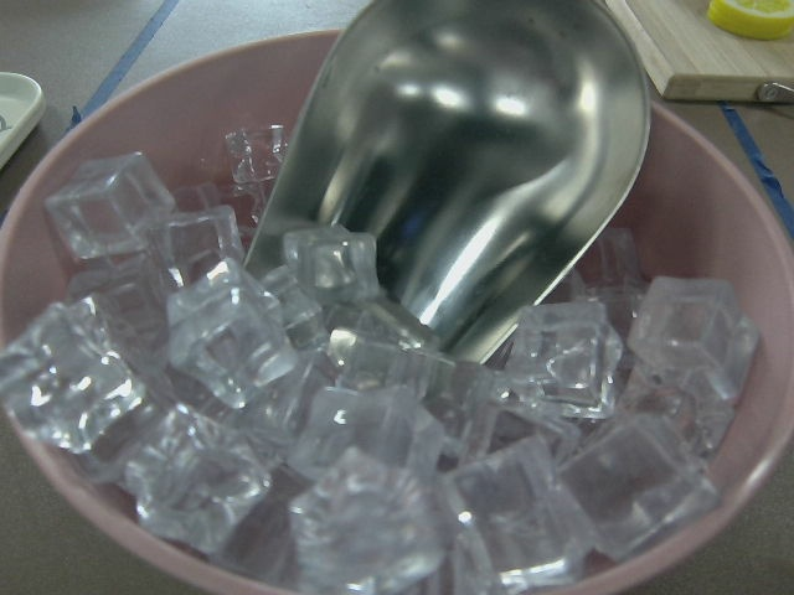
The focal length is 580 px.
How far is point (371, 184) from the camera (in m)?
0.19
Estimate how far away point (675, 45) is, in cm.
39.6
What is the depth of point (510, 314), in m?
0.18
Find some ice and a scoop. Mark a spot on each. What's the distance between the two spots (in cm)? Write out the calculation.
Ice: pixel (114, 197), depth ~ 16.7 cm
Scoop: pixel (469, 133), depth ~ 18.5 cm
Offset in the image plane ~ 10.8 cm
Depth offset = 18.5 - 16.7 = 1.8 cm
Straight-line distance = sqrt(offset in the image plane**2 + depth offset**2) = sqrt(10.8**2 + 1.8**2) = 10.9 cm
